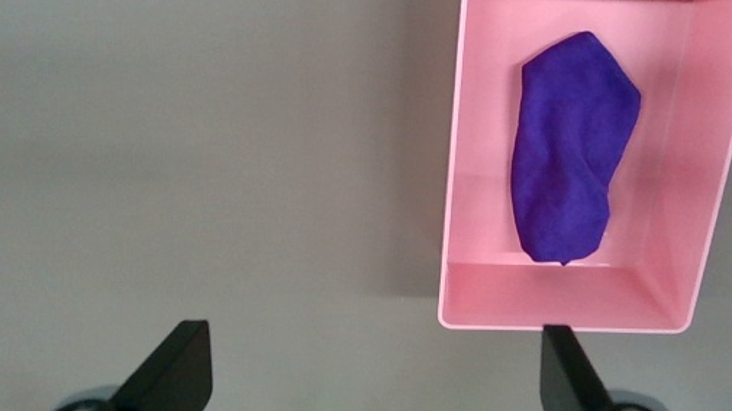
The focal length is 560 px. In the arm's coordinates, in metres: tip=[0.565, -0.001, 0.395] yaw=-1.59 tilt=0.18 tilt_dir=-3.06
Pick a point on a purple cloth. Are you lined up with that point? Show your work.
Purple cloth: at (579, 109)
Spot straight below the gripper: (396, 75)
Offset right in the image ~ 0.173 m
Offset up in the image ~ -0.031 m
Image right, in the arm's axes = (cos(yaw), sin(yaw)) = (cos(-1.59), sin(-1.59)) = (-0.019, -1.000)
Image up, in the arm's axes = (-sin(yaw), cos(yaw)) = (1.000, -0.019)
Move = offset right * image right + offset up * image up = 0.173 * (-0.019, -1.000) + (-0.031) * (1.000, -0.019) = (-0.034, -0.172) m
New position = tip + move = (0.565, -0.001) + (-0.034, -0.172) = (0.531, -0.173) m
Distance to move = sqrt((-0.034)**2 + (-0.172)**2) = 0.175 m
Lined up (within 0.02 m)? 0.175 >= 0.02, so no
